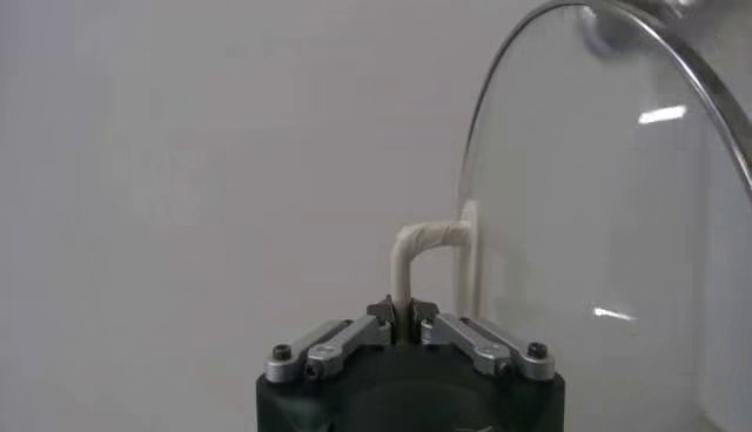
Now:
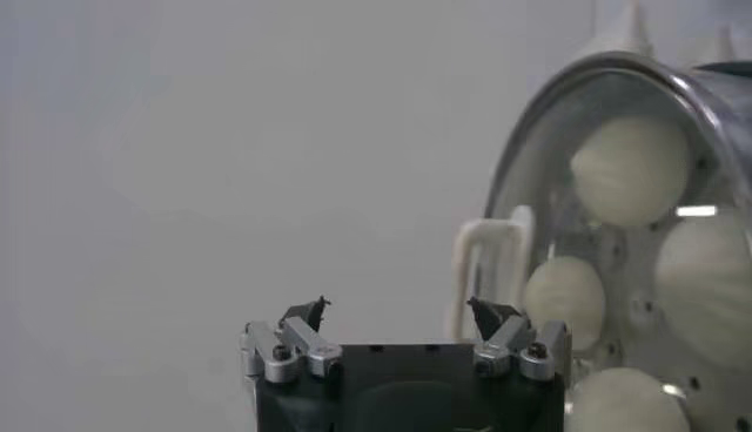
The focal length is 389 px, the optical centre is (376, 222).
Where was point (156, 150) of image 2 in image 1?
out of view
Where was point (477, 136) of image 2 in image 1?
out of view
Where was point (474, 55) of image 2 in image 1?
out of view
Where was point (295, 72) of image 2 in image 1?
out of view
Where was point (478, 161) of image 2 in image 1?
out of view
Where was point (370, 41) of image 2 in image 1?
out of view
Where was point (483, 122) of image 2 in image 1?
out of view
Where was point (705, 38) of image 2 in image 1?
out of view
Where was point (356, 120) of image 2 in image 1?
out of view
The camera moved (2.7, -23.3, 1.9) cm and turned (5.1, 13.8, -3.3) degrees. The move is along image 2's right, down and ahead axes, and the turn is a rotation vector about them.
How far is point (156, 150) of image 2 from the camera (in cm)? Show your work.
Same point in image 1: out of view, so can't triangulate
Depth ~ 54.7 cm
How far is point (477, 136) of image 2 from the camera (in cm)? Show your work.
Same point in image 1: out of view, so can't triangulate
Depth ~ 59.1 cm
